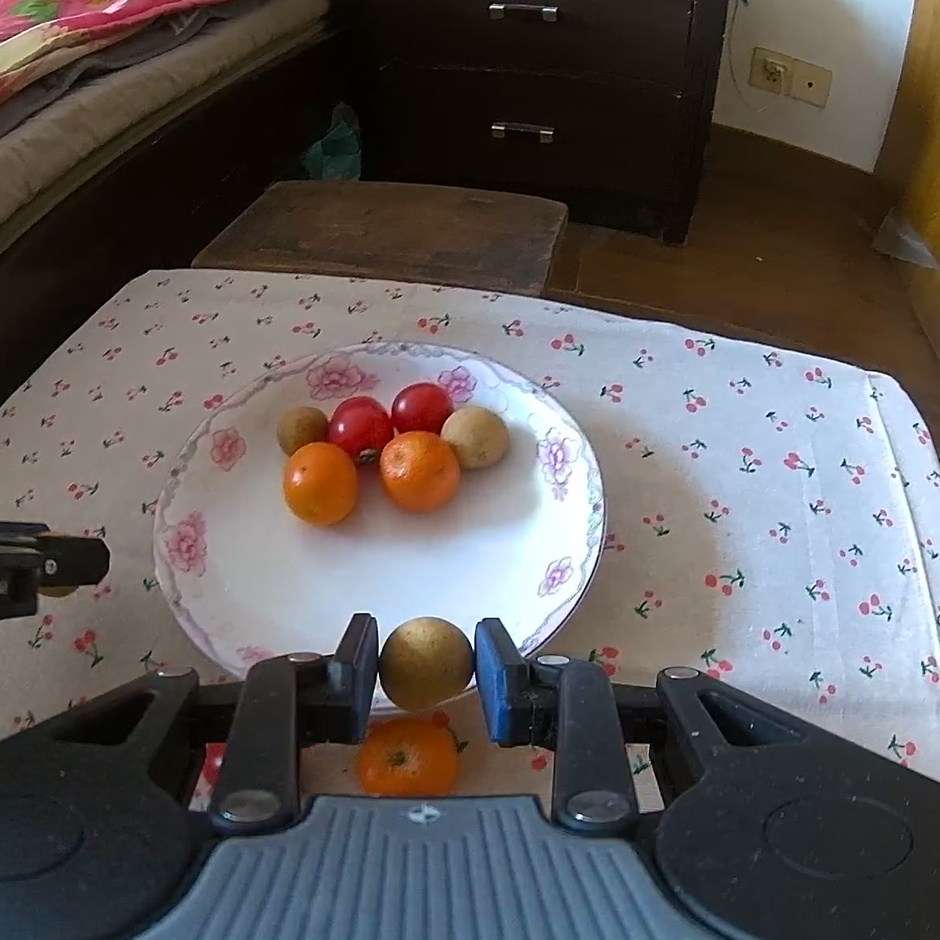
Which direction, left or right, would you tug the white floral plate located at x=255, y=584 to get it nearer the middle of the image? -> Right.
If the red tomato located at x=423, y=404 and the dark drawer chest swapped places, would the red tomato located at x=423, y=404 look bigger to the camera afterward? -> No.
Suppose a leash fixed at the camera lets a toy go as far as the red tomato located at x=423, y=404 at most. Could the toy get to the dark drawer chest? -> No.
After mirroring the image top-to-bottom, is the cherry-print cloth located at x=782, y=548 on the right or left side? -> Right.
